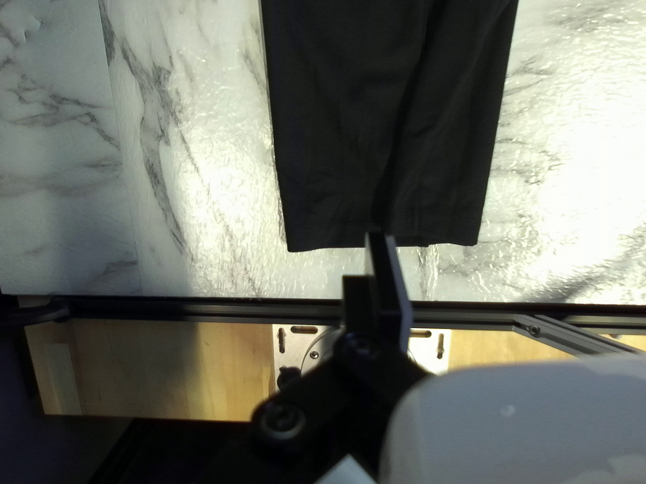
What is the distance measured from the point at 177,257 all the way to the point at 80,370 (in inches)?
7.76

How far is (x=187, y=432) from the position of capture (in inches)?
35.48

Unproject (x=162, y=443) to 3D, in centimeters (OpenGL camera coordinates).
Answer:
(-28.4, -35.7, -87.8)

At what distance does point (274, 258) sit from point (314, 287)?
0.165 feet

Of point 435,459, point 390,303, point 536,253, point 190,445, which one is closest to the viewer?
point 435,459

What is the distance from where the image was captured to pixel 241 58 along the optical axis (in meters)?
0.449

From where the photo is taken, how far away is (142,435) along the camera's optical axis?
0.895 metres

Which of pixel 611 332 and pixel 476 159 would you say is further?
pixel 611 332

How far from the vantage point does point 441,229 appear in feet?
1.550

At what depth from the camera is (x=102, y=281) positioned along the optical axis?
528 millimetres

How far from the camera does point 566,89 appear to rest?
434 mm

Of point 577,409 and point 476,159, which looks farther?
point 476,159

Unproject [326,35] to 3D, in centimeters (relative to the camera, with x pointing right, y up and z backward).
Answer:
(0.3, 17.5, -43.1)

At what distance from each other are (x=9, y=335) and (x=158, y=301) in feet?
0.679

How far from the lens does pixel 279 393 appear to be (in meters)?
0.102

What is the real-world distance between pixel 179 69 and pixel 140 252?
18.5 cm

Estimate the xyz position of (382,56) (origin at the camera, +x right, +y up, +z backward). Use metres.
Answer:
(0.051, 0.158, -0.434)

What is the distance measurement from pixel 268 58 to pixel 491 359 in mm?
368

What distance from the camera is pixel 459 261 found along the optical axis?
490 millimetres

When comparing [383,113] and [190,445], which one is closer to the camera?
[383,113]

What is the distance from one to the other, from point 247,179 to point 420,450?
0.430 meters

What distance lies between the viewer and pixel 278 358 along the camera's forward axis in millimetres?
541

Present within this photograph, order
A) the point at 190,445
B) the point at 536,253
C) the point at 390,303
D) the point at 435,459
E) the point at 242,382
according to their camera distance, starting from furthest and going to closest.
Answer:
the point at 190,445 > the point at 242,382 > the point at 536,253 > the point at 390,303 > the point at 435,459
